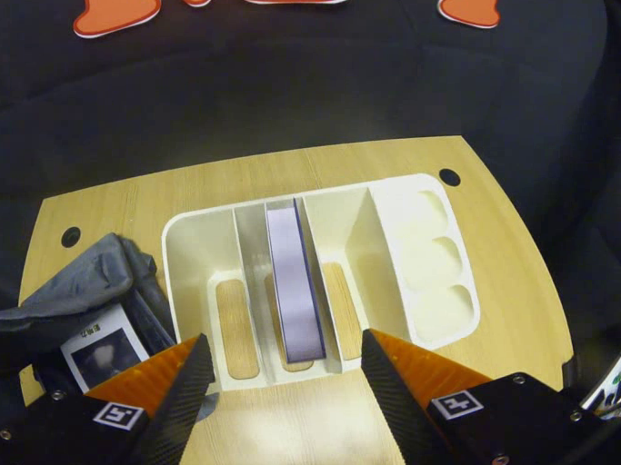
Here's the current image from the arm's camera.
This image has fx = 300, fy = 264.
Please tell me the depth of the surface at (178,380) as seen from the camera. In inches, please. roughly 4 in
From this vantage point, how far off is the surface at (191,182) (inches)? roughly 23 in
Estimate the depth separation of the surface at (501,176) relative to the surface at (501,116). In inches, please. roughly 8 in
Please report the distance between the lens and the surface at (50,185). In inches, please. roughly 19 in
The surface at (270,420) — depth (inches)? roughly 13 in
